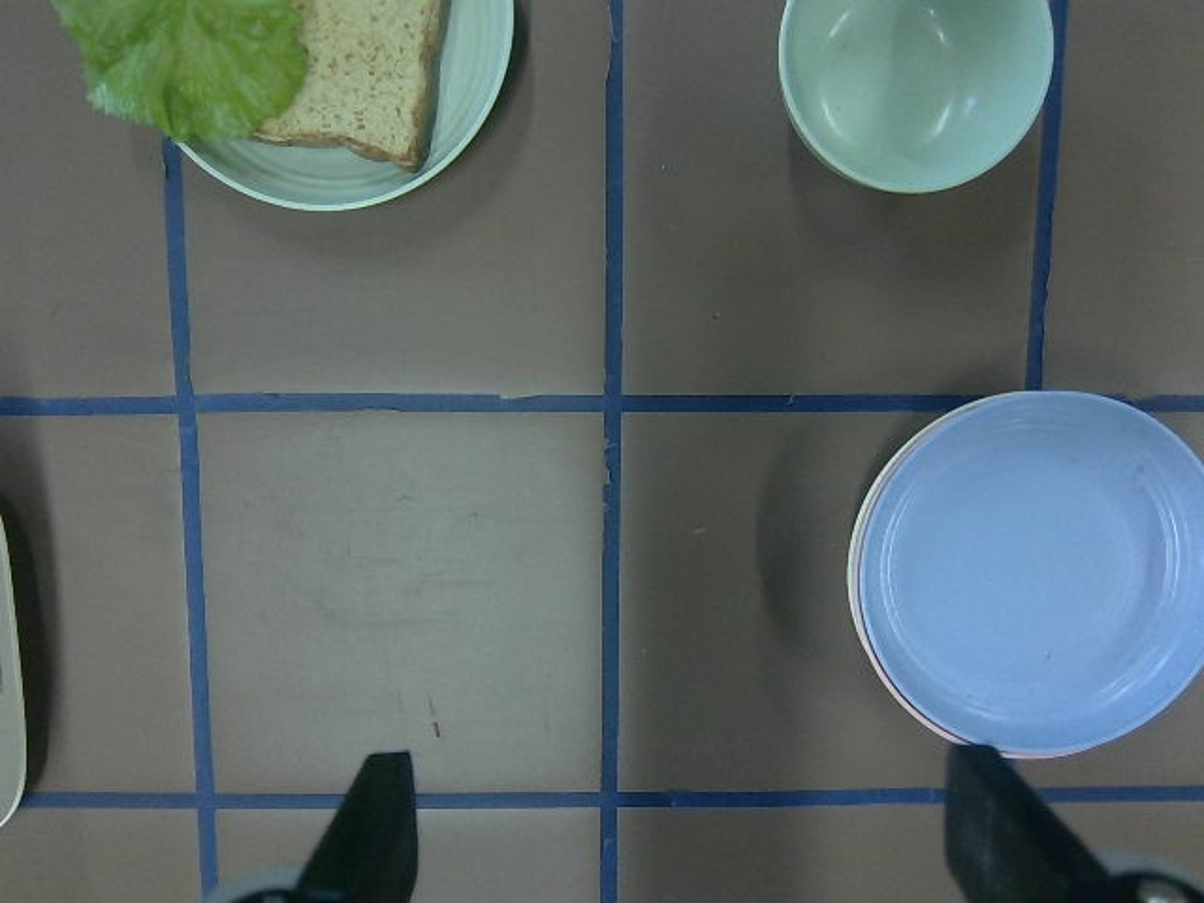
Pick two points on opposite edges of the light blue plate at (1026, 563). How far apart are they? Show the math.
Real size: about 20.1 cm
Opposite edges: (1027, 394), (1027, 755)
Apparent size = 755 - 394 = 361 px
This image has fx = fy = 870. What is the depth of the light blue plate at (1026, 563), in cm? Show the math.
Distance = focal length * real size / apparent size = 870 * 20.1 / 361 = 48.4 cm
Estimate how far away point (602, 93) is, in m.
0.478
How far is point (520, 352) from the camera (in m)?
0.493
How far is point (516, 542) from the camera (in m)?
0.506
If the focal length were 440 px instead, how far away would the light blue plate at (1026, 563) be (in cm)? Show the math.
Distance = focal length * real size / apparent size = 440 * 20.1 / 361 = 24.5 cm
